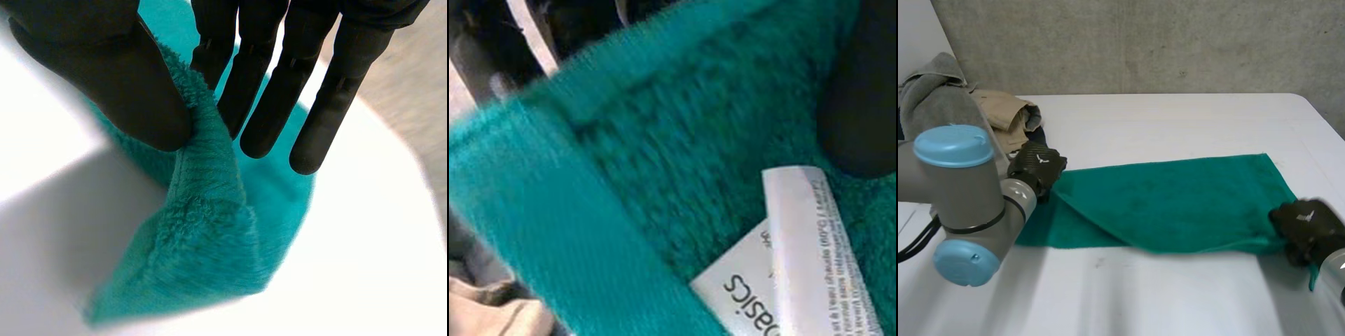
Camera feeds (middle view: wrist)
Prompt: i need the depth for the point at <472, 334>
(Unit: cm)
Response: 33.4 cm.

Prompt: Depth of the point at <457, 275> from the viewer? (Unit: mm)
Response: 407 mm.

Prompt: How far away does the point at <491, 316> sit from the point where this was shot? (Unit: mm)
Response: 339 mm.

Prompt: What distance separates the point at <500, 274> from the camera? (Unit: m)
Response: 0.395 m.

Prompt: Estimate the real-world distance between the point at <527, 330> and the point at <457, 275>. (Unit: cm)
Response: 10.9 cm.

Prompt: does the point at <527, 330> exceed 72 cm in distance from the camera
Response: No.

